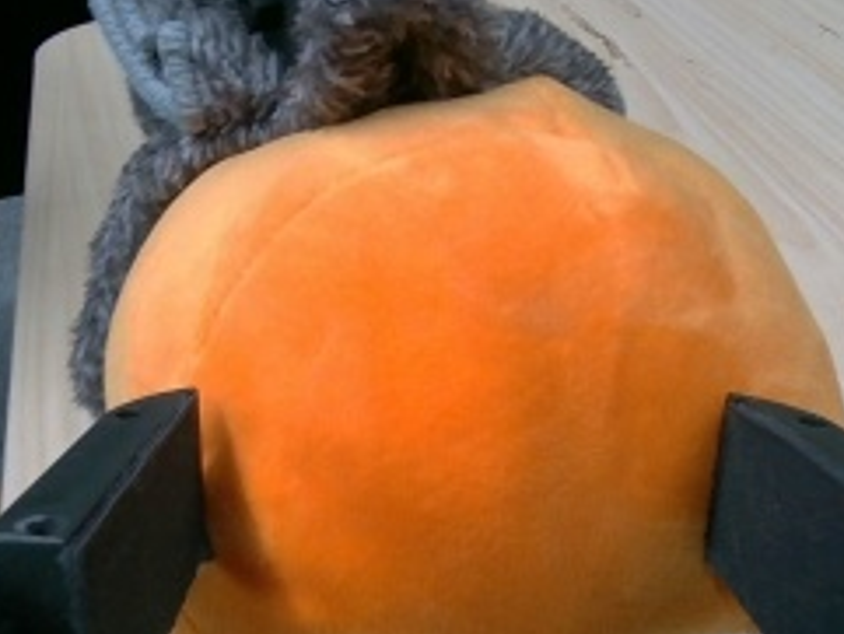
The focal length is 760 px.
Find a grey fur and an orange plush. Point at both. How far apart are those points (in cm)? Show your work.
Grey fur: pixel (404, 40), depth ≈ 10.2 cm
Orange plush: pixel (460, 292), depth ≈ 8.5 cm
Gap across the image ≈ 3.6 cm
Depth gap = 10.2 - 8.5 = 1.7 cm
Straight-line distance = sqrt(gap across the image^2 + depth gap^2) = sqrt(3.6^2 + 1.7^2) = 4.0 cm
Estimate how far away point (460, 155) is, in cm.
8.8
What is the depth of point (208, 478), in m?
0.092
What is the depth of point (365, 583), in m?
0.087
